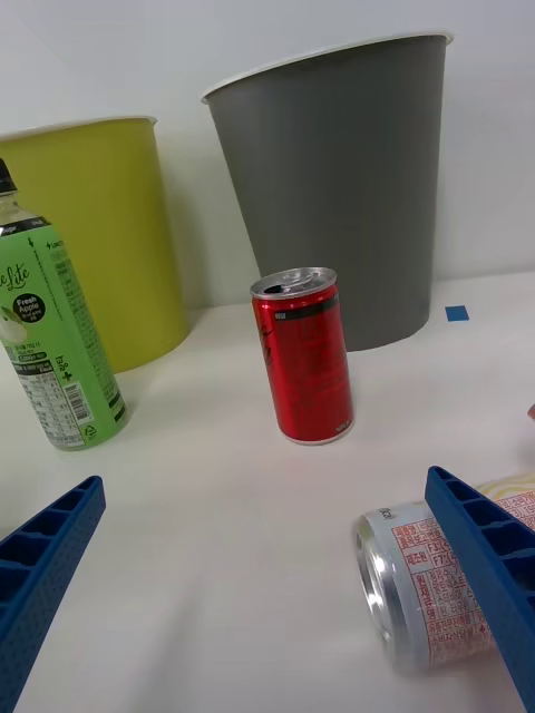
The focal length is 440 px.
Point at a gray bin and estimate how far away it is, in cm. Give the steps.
Location: (351, 162)
Endpoints: (323, 52), (397, 339)
Apparent size = √((397 - 323)² + (339 - 52)²) = 296 px
Real size ≈ 23.2 cm
Distance = focal length × real size / apparent size = 440 × 23.2 / 296 = 34.5 cm
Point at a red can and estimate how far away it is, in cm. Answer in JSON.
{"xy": [300, 325], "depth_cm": 25.0}
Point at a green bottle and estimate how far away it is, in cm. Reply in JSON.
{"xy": [45, 323], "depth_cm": 28.6}
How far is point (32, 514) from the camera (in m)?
0.277
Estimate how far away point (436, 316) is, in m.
0.430
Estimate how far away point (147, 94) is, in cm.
47.9
